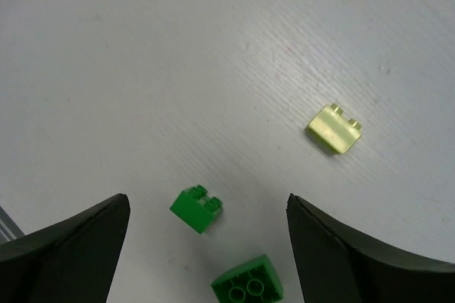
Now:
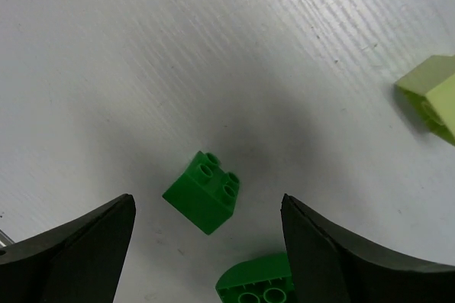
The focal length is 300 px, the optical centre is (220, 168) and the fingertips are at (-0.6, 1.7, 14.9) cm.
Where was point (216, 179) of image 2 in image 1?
[204, 199]
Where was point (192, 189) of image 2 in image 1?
[188, 201]
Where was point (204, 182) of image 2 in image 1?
[196, 197]
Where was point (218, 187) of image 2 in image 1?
[206, 201]
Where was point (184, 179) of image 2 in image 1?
[182, 196]
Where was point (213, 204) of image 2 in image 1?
[202, 210]
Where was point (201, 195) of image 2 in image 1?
[194, 205]
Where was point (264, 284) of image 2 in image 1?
[246, 276]
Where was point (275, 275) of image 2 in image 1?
[253, 266]
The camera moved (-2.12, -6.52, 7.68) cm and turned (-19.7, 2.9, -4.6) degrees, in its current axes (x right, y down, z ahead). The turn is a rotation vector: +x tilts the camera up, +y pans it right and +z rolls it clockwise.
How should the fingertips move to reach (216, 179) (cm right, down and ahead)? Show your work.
Match in image 1: (204, 199)
Lens distortion: small
Without the rotation = (204, 199) rotated by (19.7, -2.9, 4.6) degrees = (190, 92)
Disparity in y = 92 − 179 = -87 px
Pixels from centre = 92 − 168 = -76 px
Depth = (focal length × move down − pixels from centre × move ahead) / disparity = (300 × (-6.52) − (-76) × 7.68) / (-87) = (-1956 − (-583.68)) / (-87) = -1372.32 / (-87) = 15.8 cm
Right of the camera = (x − centre x) × depth / focal length = (216 − 220) × 15.8 / 300 = -0.2 cm
Down from the camera = (y − centre y) × depth / focal length = (179 − 168) × 15.8 / 300 = 0.6 cm
From the fingertips = (right, down, depth) − fingertips = (-0.2, 0.6, 15.8) − (-0.6, 1.7, 14.9) = (0.4, -1.1, 0.9) cm
Between the fingers? maybe
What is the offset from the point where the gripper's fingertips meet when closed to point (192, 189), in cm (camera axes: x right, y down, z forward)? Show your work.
Match in image 1: (188, 201)
Lens distortion: small
Without the rotation = (188, 201) rotated by (19.7, -2.9, 4.6) degrees = (173, 93)
Disparity in y = 93 − 189 = -96 px
Pixels from centre = 93 − 168 = -75 px
Depth = (focal length × move down − pixels from centre × move ahead) / disparity = (300 × (-6.52) − (-75) × 7.68) / (-96) = (-1956 − (-576)) / (-96) = -1380 / (-96) = 14.4 cm
Right of the camera = (x − centre x) × depth / focal length = (192 − 220) × 14.4 / 300 = -1.3 cm
Down from the camera = (y − centre y) × depth / focal length = (189 − 168) × 14.4 / 300 = 1.0 cm
From the fingertips = (right, down, depth) − fingertips = (-1.3, 1.0, 14.4) − (-0.6, 1.7, 14.9) = (-0.7, -0.7, -0.5) cm
Between the fingers? yes
